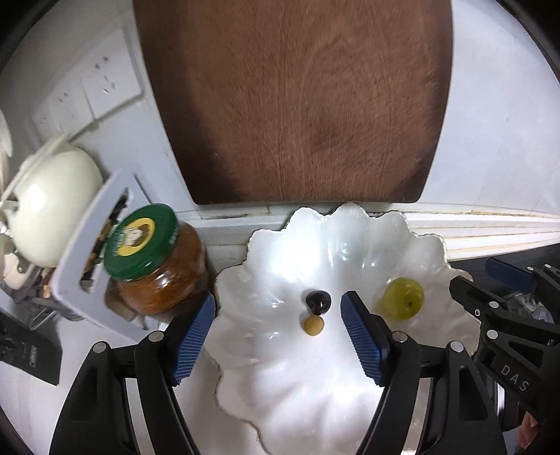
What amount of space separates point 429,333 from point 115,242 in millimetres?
341

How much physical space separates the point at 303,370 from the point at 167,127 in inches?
11.02

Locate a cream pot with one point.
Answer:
(49, 203)

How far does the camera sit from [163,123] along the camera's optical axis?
0.163 m

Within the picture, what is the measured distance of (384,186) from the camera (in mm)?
201

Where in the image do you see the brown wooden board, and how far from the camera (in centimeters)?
[298,105], 15.1 centimeters

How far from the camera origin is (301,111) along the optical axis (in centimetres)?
15.5

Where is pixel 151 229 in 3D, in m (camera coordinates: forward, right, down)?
(0.159, -0.105, -0.007)

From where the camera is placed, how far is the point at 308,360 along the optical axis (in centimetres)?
20.2

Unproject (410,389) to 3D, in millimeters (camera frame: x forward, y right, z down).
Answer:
(45, 42, 47)

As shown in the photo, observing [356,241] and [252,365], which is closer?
[252,365]

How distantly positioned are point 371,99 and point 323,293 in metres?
0.198

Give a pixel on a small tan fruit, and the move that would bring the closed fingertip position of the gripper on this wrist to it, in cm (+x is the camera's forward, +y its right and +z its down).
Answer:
[313, 326], offset (8.0, 3.9, 5.8)

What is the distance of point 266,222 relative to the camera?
0.291 metres

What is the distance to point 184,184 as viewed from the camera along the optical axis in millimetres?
259

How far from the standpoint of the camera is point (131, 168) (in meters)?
0.235

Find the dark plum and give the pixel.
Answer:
(317, 302)

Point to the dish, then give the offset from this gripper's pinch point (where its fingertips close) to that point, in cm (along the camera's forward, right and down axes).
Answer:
(350,238), offset (13.3, 9.4, -3.4)

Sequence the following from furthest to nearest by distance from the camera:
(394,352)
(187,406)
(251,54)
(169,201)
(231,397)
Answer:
(169,201) > (187,406) > (231,397) > (251,54) > (394,352)

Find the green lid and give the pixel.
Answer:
(154, 259)

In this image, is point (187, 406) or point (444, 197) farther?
point (444, 197)

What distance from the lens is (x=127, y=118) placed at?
17.7 cm

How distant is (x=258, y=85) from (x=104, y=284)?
0.232 meters
